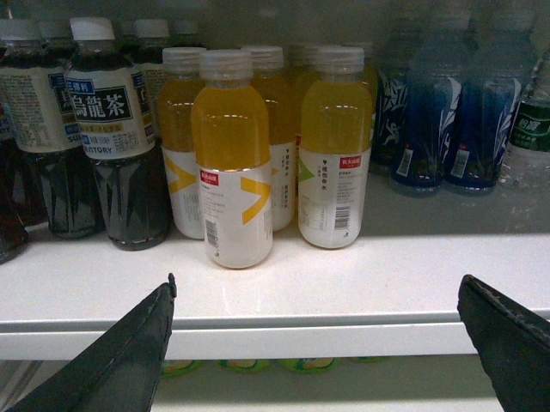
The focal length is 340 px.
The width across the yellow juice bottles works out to 6.1 centimetres.
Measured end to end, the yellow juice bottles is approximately 18.3 centimetres.
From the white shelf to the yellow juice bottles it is 18.6 centimetres.
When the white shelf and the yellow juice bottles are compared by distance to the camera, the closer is the yellow juice bottles.
